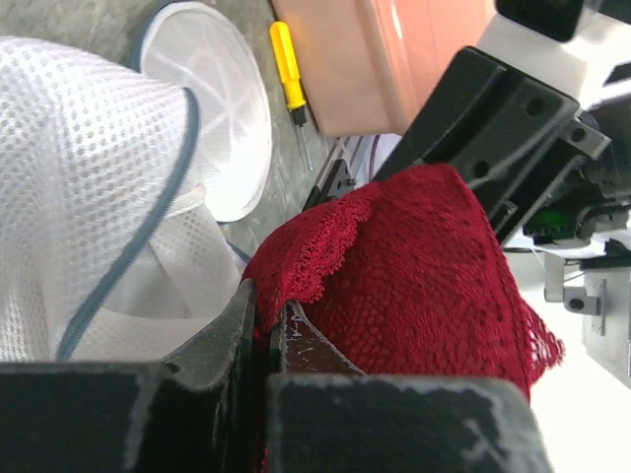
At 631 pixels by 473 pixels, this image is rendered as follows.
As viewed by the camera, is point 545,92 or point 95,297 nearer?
point 95,297

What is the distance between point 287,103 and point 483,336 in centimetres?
36.2

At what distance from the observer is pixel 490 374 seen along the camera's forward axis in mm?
123

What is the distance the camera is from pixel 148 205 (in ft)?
0.516

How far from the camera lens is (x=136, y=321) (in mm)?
219

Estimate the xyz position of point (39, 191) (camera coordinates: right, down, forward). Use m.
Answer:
(-0.095, -0.015, 0.140)

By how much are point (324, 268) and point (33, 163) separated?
0.104 metres

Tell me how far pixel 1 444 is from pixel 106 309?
0.681 ft

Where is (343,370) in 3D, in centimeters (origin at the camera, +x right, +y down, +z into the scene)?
(0.5, 2.4, 7.6)

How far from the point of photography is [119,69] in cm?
16.4

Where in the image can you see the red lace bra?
(403, 266)

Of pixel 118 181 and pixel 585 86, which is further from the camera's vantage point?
pixel 585 86

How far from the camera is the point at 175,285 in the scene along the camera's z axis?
0.244 meters

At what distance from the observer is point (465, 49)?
0.198 meters

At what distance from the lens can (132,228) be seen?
0.506 feet

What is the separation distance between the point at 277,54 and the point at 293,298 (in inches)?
14.20

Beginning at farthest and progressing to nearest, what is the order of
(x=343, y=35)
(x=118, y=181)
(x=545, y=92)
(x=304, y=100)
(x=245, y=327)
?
(x=304, y=100) > (x=343, y=35) > (x=545, y=92) > (x=118, y=181) > (x=245, y=327)

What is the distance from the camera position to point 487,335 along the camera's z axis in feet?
0.417
